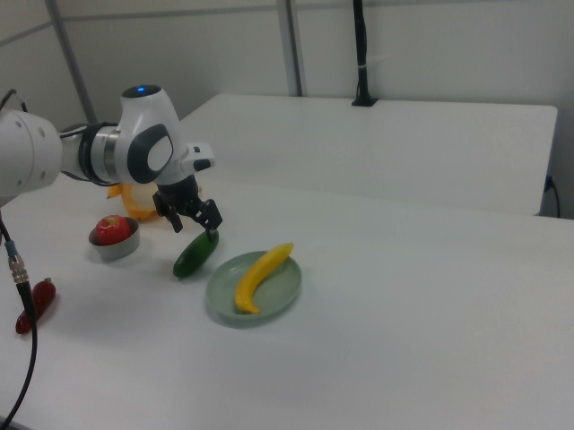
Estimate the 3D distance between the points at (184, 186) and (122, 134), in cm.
18.5
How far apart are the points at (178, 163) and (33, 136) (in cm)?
35.2
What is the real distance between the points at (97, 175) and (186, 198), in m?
0.190
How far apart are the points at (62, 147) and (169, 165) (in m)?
0.285
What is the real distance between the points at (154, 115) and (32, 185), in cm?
28.6
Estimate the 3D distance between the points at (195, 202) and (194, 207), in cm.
1.2
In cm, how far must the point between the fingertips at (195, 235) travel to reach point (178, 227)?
4.5
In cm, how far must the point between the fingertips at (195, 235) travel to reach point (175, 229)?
4.7
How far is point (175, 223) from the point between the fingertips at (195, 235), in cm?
5.1
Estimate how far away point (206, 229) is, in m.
1.111
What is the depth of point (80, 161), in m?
0.915
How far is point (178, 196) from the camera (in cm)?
105.1
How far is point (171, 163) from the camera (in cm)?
99.8
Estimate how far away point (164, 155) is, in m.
0.934
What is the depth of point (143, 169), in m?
0.899
